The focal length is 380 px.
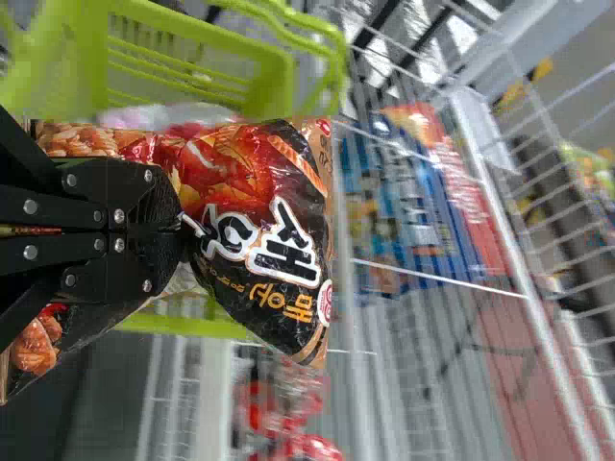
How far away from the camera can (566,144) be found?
1330 millimetres

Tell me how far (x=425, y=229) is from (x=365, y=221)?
7.9cm

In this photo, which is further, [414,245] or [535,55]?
[535,55]

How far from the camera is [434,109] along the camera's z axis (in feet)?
1.853

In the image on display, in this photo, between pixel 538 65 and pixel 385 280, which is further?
pixel 538 65

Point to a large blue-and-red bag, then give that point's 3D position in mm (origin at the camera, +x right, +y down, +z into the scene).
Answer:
(422, 206), at (141, -29, 483)

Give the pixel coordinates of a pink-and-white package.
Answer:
(178, 118)

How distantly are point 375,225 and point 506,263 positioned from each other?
165 millimetres

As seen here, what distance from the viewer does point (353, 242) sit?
20.26 inches

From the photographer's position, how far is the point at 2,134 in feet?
0.301

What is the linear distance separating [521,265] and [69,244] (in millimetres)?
465

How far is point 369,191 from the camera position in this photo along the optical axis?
20.44 inches

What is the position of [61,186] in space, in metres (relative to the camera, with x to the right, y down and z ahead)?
(-0.072, -0.012, 0.108)

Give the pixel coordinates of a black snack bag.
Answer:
(260, 225)

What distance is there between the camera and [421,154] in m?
0.509

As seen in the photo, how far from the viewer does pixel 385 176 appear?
51.3 centimetres

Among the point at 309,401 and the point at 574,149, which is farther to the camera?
the point at 574,149

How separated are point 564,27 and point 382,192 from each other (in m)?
1.887

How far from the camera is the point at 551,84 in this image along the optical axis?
1.779 metres

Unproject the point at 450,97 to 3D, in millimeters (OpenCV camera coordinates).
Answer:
(214, -204, 584)
